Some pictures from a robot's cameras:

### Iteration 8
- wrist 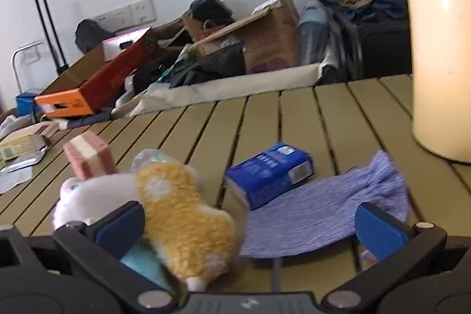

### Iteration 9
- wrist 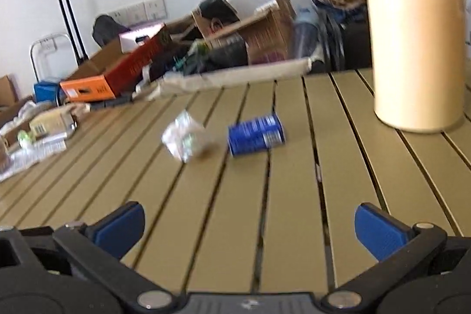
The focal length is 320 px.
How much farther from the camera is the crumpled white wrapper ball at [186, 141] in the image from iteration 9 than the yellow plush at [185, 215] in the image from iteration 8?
0.214 m.

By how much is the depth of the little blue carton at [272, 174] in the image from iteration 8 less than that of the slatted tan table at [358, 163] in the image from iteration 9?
0.068 m.

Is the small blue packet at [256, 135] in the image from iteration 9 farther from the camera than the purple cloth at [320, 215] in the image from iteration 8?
Yes.

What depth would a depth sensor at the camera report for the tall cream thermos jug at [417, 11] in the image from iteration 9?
About 0.331 m.

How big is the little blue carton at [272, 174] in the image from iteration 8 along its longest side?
About 0.073 m.

